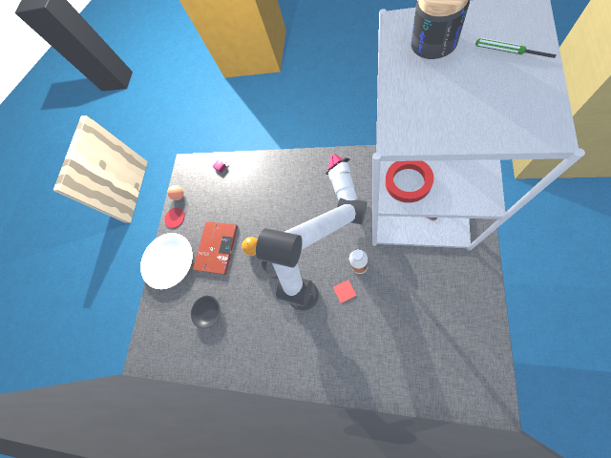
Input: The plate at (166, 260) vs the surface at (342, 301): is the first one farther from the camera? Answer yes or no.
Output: Yes
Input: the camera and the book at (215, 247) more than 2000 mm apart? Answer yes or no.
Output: No
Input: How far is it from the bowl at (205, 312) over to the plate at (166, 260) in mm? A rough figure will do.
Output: ~268 mm
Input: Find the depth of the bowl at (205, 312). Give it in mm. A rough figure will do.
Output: ~1052 mm
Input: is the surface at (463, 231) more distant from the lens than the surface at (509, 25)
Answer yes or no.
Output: Yes
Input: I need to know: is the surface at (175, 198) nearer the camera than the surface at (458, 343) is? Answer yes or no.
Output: No
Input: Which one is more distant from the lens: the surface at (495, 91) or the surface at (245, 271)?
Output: The surface at (245, 271)
